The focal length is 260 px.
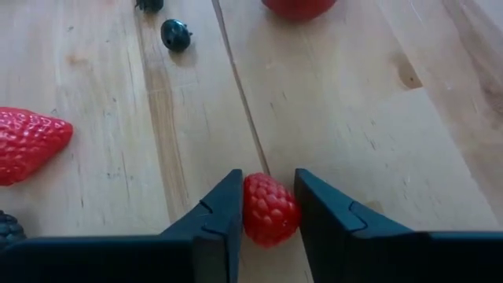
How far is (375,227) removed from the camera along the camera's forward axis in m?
0.062

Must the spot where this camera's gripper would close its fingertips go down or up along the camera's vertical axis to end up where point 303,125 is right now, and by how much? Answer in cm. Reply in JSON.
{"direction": "up", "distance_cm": 2.5}

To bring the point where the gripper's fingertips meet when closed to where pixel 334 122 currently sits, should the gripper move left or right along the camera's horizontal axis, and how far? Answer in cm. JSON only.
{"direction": "right", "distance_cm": 2.5}

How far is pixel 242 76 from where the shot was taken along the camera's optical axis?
113mm

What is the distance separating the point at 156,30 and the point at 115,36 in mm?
19

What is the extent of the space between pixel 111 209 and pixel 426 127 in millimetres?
131

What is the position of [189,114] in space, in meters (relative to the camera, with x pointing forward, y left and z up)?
(0.107, 0.025, 0.011)

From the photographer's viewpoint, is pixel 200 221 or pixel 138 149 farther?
pixel 138 149

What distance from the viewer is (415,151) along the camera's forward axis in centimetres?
10.4

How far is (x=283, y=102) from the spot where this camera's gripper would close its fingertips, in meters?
0.035

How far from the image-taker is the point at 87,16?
0.122 meters

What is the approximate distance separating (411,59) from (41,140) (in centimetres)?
15.9

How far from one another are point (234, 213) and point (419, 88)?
0.327 ft

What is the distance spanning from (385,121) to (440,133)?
0.076 ft

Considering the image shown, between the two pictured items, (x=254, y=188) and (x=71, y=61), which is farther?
(x=71, y=61)

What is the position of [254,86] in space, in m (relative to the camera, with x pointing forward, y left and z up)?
(0.112, -0.002, 0.024)

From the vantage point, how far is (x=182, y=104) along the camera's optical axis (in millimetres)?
108

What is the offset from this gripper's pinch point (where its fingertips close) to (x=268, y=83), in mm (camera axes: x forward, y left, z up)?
(3, 2, 44)

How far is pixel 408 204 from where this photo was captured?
98 mm

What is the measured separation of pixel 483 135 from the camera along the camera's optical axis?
0.106 meters

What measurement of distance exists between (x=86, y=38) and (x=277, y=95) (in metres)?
0.091

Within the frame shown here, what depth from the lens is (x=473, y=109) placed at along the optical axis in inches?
4.30

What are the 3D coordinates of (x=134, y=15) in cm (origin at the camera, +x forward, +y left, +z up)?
(12.2, 5.5, 6.0)

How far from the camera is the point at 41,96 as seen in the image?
0.108 metres

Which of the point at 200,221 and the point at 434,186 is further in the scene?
the point at 434,186
